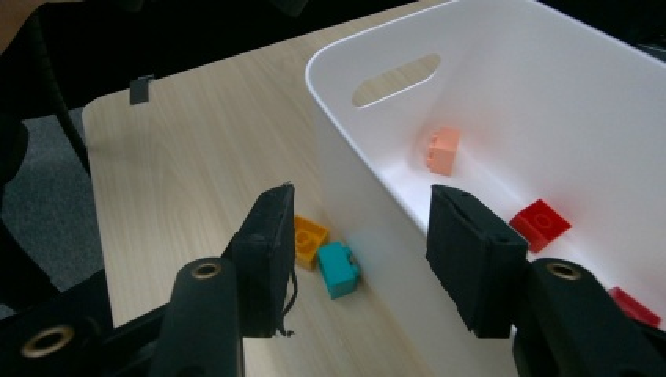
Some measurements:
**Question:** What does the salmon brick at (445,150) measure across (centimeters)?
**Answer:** 2.3

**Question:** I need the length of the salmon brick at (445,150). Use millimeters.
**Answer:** 44

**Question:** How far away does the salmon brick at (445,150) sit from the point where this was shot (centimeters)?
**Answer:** 30.5

